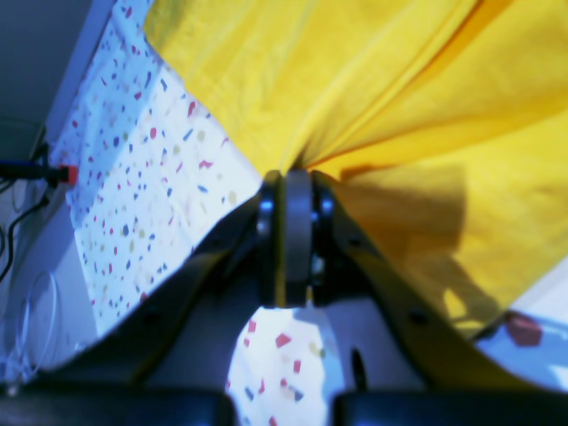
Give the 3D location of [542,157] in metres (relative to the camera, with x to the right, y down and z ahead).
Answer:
(0.098, -0.021, 0.119)

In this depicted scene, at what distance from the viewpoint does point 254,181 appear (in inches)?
9.40

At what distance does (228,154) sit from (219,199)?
0.121ft

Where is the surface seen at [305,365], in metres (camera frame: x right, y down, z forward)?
(0.013, 0.096, 0.201)

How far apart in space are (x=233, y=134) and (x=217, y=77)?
5.6cm

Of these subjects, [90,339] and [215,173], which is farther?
[90,339]

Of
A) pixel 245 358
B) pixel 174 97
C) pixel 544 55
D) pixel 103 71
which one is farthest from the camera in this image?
pixel 103 71

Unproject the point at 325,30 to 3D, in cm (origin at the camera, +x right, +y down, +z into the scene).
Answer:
(2.7, -11.6, 20.4)

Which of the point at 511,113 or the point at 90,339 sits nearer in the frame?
the point at 511,113

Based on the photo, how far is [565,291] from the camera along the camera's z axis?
0.403 feet

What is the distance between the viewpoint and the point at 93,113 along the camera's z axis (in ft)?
1.428

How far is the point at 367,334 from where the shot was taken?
0.072 metres

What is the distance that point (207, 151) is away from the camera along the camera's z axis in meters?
0.276

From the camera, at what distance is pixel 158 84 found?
334 millimetres

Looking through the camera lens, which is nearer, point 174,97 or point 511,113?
point 511,113

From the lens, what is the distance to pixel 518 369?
131mm

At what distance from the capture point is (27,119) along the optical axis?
54.5cm

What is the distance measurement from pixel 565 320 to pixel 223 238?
0.449ft

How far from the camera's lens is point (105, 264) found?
38.9cm

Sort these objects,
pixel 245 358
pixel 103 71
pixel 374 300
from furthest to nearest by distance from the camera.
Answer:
1. pixel 103 71
2. pixel 245 358
3. pixel 374 300

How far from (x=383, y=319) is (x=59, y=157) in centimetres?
57.8

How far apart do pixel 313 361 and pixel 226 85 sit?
0.217m

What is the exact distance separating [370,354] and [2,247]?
90.4 centimetres
